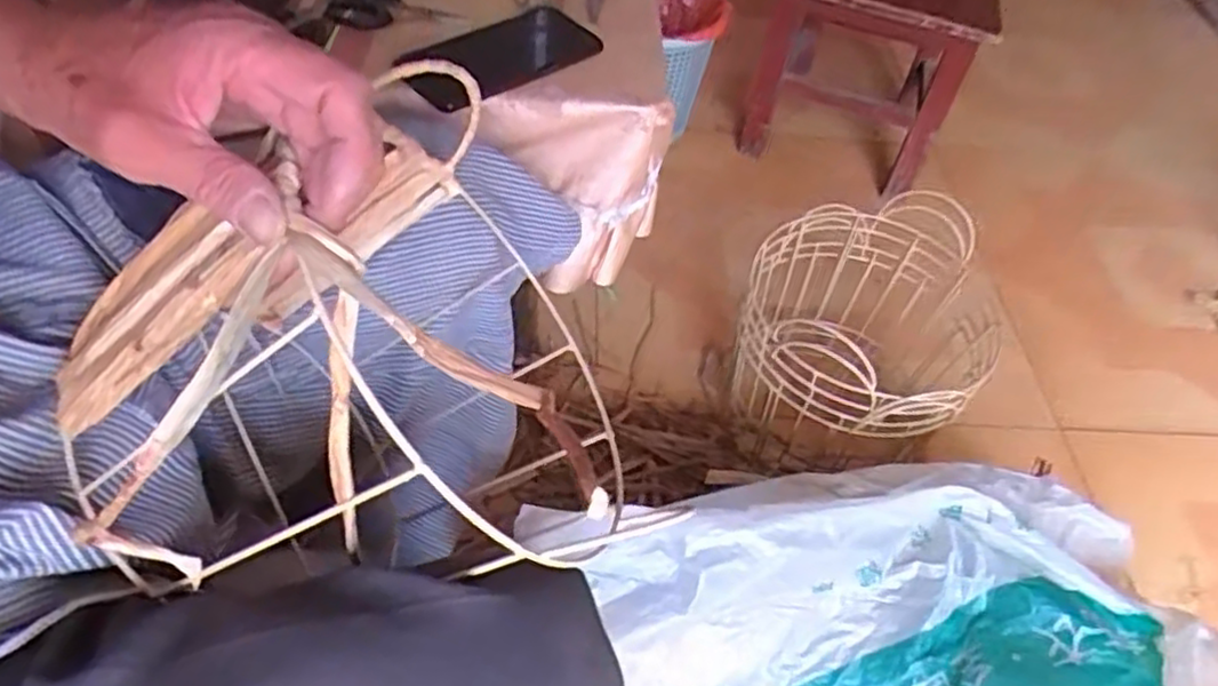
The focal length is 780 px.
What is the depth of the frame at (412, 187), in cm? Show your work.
Edge pixels: (64, 459), (621, 462)
Real size ≈ 25.9 cm
Size in pixels = sqrt((621 - 64)^2 + (462 - 459)^2) = 557 px
Distance from the camera = focal length * real size / size in pixels = 780 * 25.9 / 557 = 36.3 cm
